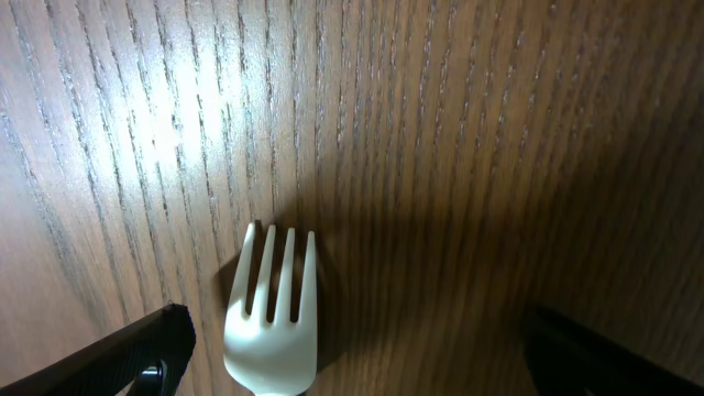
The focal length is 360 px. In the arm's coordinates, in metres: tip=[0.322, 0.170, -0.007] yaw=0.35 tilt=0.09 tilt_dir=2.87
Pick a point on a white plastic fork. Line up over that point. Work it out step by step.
White plastic fork: pixel (270, 356)
Where the gripper would land: (352, 305)
Error right in the picture: about -0.020 m
Error up in the picture: about -0.005 m
Picture right, in the arm's axes = (cos(yaw), sin(yaw)) = (cos(0.35), sin(0.35)) = (0.939, 0.343)
Picture up, in the arm's axes = (-sin(yaw), cos(yaw)) = (-0.343, 0.939)
Move = error right * picture right + error up * picture up = -0.020 * (0.939, 0.343) + (-0.005) * (-0.343, 0.939) = (-0.017, -0.012) m
Target = tip + move = (0.322, 0.170) + (-0.017, -0.012) = (0.305, 0.158) m
Distance to move = sqrt((-0.017)^2 + (-0.012)^2) = 0.021 m
Lined up to begin with (within 0.02 m)? 0.021 >= 0.02, so no
